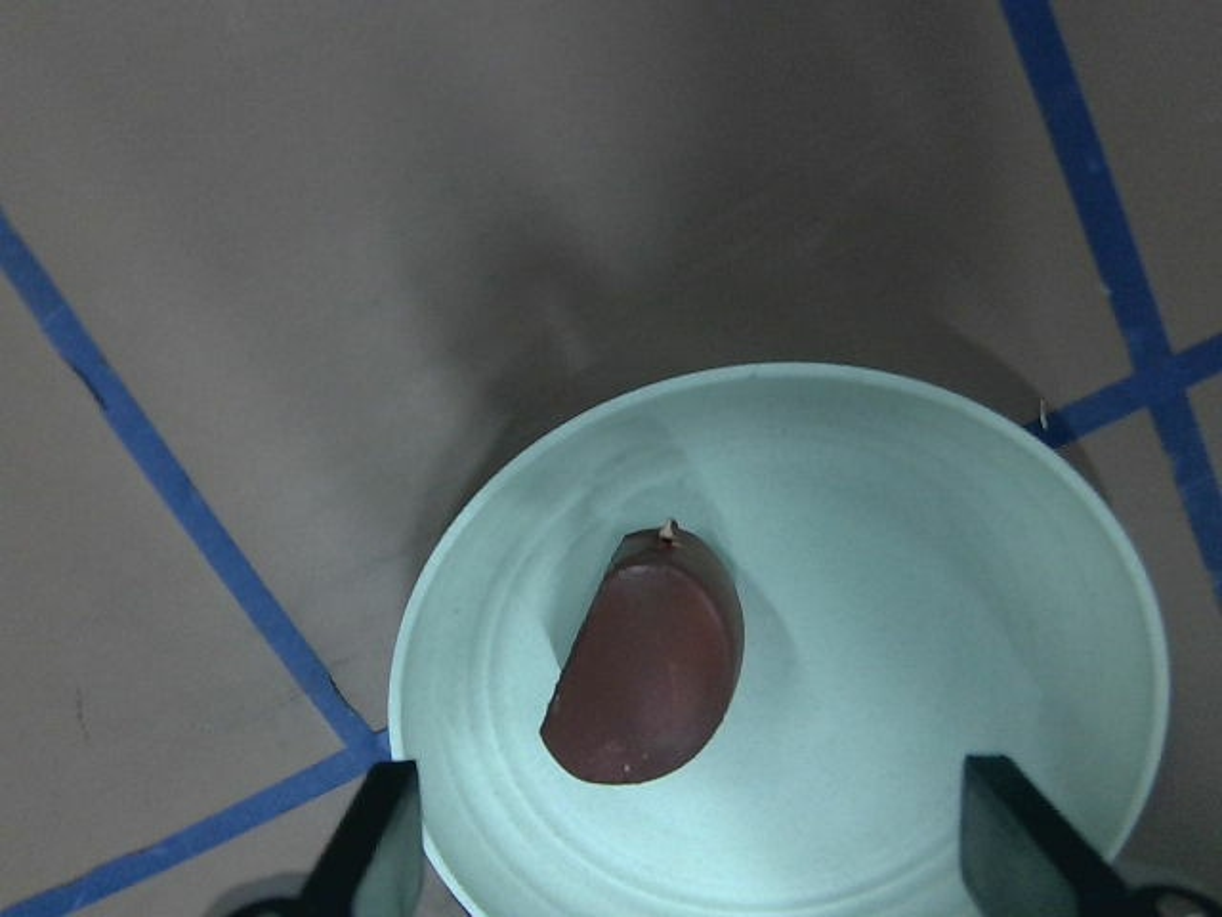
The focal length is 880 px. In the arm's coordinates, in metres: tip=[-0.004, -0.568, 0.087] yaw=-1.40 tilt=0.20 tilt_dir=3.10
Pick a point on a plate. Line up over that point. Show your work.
Plate: at (948, 600)
Where the gripper would land: (678, 653)
Error right in the image ≈ 0.073 m
Error up in the image ≈ -0.006 m, ignoring height (the point only appears above the landing spot because of the viewpoint)
Image right, in the arm's axes = (cos(yaw), sin(yaw)) = (cos(-1.40), sin(-1.40)) = (0.170, -0.985)
Image up, in the arm's axes = (-sin(yaw), cos(yaw)) = (0.985, 0.170)
Move = error right × image right + error up × image up = 0.073 × (0.170, -0.985) + (-0.006) × (0.985, 0.170) = (0.007, -0.073) m
Goal = tip + move = (-0.004, -0.568) + (0.007, -0.073) = (0.003, -0.641) m
Distance to move = √(0.007² + (-0.073)²) = 0.073 m
Lined up before moving (within 0.02 m)? 0.073 ≥ 0.02, so no
